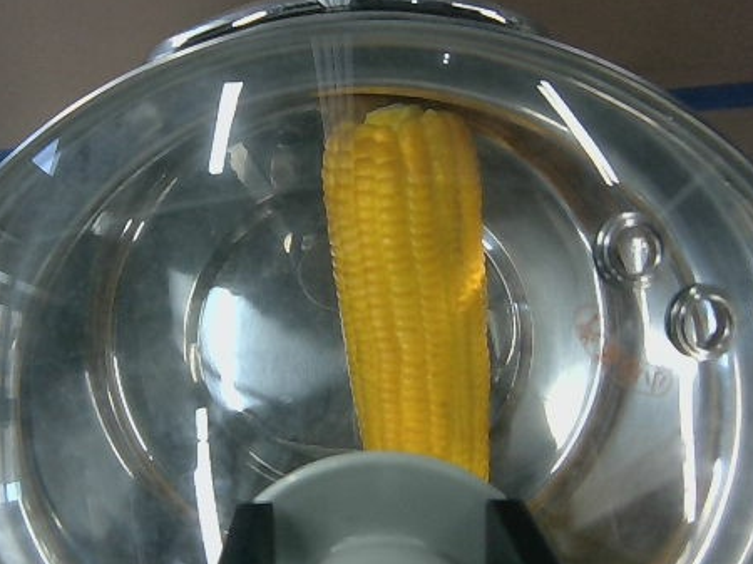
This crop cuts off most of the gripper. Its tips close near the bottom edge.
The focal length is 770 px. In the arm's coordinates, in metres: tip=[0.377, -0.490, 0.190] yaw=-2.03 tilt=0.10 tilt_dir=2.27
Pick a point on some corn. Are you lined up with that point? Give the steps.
Corn: pixel (400, 169)
Spot straight below the gripper: (369, 382)
Error right in the picture ≈ 0.010 m
Error up in the picture ≈ 0.070 m
Picture right, in the arm's axes = (cos(yaw), sin(yaw)) = (cos(-2.03), sin(-2.03)) = (-0.443, -0.896)
Picture up, in the arm's axes = (-sin(yaw), cos(yaw)) = (0.896, -0.443)
Move = error right × picture right + error up × picture up = 0.010 × (-0.443, -0.896) + 0.070 × (0.896, -0.443) = (0.058, -0.040) m
New position = tip + move = (0.377, -0.490) + (0.058, -0.040) = (0.435, -0.530) m
Length of the move = √(0.058² + (-0.040)²) = 0.070 m
Lined up (within 0.02 m)? 0.070 ≥ 0.02, so no
